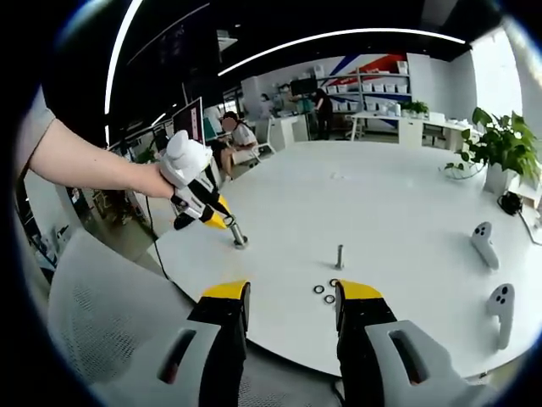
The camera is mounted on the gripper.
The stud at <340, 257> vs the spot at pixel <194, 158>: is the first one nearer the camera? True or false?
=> false
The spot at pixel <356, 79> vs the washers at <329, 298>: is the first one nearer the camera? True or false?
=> false
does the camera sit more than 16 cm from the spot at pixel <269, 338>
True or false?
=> true
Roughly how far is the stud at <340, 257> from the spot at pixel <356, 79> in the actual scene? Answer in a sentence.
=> I'd say 599.7 cm.
